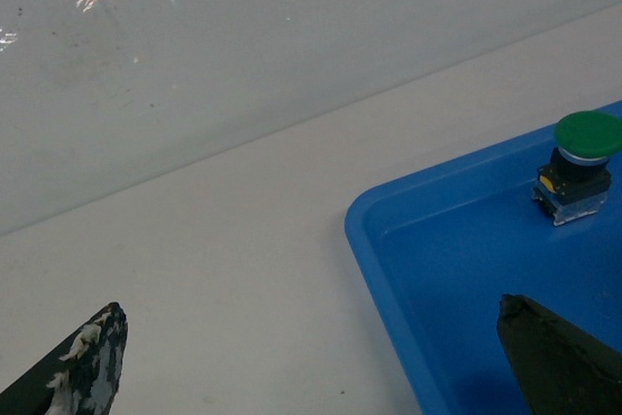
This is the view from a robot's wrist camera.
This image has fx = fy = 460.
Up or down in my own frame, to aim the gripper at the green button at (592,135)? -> Down.
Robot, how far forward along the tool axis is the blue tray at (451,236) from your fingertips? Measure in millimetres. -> 207mm.
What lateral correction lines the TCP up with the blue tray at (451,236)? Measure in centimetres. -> 12.3cm right.
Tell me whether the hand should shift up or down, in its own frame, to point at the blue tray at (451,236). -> Down.
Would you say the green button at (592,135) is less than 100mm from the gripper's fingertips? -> No.
